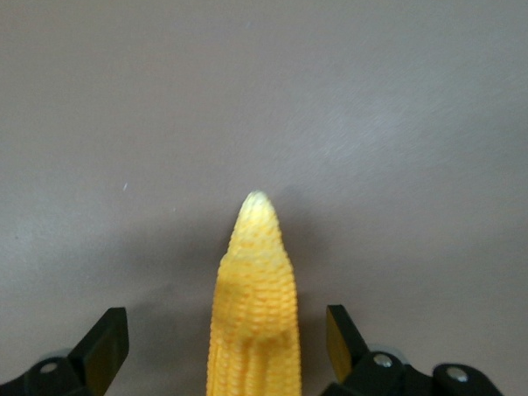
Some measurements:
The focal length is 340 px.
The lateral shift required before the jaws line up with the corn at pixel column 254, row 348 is 0.013 m right.
